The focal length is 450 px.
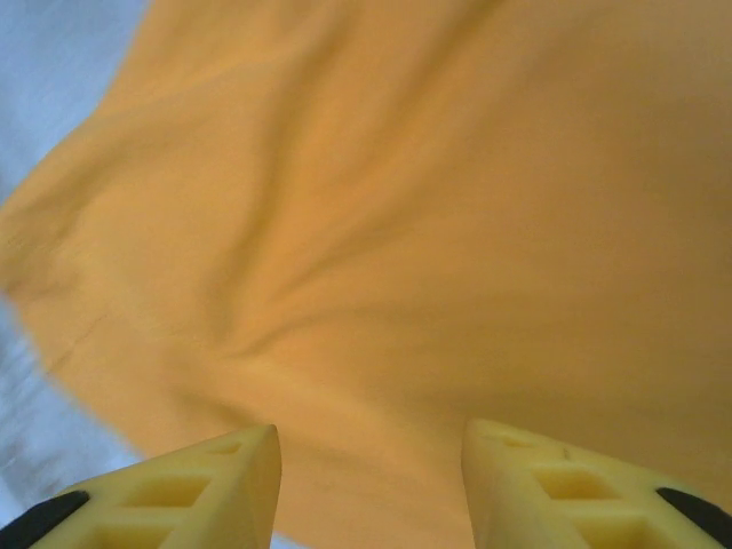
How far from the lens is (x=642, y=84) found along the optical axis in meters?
0.154

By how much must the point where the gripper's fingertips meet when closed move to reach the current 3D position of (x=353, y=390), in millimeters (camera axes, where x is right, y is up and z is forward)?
(-6, -6, 69)

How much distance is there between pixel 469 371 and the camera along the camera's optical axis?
153 millimetres

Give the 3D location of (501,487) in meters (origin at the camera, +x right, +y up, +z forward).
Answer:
(0.021, -0.033, 0.069)

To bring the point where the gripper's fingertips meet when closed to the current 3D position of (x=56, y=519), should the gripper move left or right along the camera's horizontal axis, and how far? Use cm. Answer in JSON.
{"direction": "left", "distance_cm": 4.2}

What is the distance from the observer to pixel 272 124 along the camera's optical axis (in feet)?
0.609

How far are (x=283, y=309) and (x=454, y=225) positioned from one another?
2.84 inches

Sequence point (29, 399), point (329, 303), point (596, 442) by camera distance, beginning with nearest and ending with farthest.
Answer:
point (596, 442), point (329, 303), point (29, 399)

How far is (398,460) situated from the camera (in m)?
0.155

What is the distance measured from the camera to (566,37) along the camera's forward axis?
0.525 feet

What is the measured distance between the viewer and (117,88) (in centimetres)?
20.8

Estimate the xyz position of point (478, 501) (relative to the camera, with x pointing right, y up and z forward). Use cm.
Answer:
(2.1, -4.2, 8.2)

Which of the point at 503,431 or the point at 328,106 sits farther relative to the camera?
the point at 328,106

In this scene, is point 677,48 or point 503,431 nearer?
point 503,431

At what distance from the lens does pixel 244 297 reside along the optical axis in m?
0.177

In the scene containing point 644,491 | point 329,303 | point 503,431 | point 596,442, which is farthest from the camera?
point 329,303

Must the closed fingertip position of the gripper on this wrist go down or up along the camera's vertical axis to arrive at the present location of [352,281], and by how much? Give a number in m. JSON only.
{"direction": "up", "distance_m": 0.033}

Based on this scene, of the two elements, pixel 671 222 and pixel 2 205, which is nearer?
pixel 671 222

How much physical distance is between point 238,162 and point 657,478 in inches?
6.83

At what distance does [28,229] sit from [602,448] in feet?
0.838

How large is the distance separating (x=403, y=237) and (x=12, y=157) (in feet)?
0.653

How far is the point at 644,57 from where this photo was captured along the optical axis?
6.07 inches

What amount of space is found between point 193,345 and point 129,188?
79 millimetres

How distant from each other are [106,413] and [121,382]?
1.4 centimetres

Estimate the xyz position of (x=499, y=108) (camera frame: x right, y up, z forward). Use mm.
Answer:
(49, 62, 164)

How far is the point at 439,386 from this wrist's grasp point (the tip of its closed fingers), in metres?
0.066

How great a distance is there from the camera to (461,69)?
16.8 cm
